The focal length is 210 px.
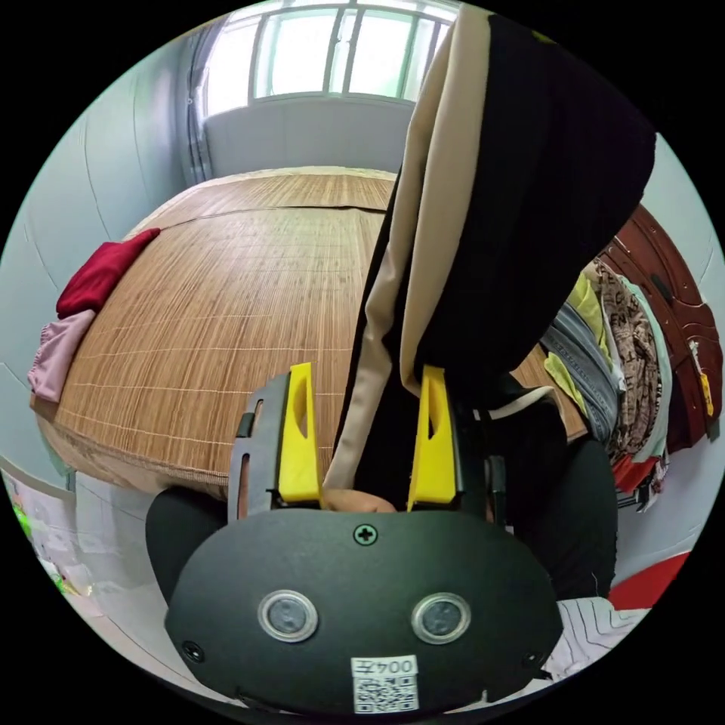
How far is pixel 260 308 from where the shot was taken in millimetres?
336

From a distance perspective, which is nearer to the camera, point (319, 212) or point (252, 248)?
point (252, 248)

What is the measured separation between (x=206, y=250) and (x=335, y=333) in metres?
0.458

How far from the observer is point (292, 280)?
1.264 ft

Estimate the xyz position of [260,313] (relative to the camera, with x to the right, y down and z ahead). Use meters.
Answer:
(-0.179, -0.094, 0.329)

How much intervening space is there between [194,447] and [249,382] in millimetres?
116

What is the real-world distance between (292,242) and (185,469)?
522 mm

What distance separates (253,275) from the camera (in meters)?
0.379

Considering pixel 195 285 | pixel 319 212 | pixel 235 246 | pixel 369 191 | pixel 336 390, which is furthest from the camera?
pixel 369 191

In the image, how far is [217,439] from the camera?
21.8 cm

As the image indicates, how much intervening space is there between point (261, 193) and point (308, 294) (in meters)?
0.774

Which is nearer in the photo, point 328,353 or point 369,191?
point 328,353

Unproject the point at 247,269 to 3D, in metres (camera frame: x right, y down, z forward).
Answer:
(-0.254, -0.214, 0.387)

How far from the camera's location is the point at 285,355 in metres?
0.296

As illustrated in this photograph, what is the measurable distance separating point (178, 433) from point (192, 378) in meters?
0.082

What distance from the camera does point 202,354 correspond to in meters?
0.272

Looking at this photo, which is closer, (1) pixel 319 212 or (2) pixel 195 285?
(2) pixel 195 285

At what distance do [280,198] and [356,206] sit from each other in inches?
12.41

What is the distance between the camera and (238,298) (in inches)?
13.40

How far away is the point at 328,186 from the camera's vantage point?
0.759 meters

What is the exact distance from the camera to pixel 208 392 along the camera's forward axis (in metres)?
0.245

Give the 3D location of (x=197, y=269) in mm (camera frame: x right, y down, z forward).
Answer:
(-391, -230, 370)

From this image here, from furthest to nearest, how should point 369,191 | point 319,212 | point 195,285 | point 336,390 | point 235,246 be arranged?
point 369,191 → point 319,212 → point 235,246 → point 195,285 → point 336,390
